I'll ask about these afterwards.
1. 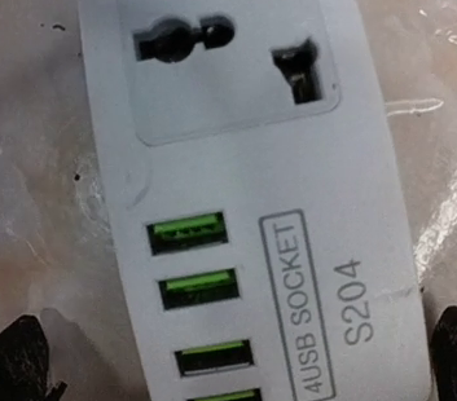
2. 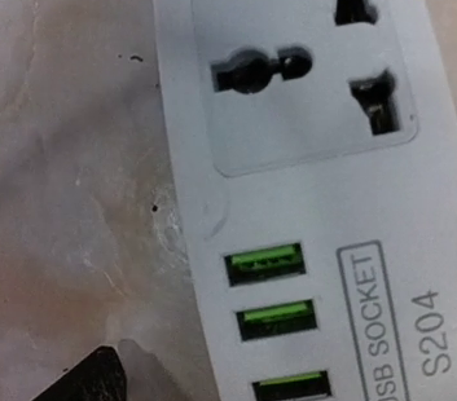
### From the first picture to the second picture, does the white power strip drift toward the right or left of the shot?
Right

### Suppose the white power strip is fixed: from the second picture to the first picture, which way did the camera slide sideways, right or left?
Right

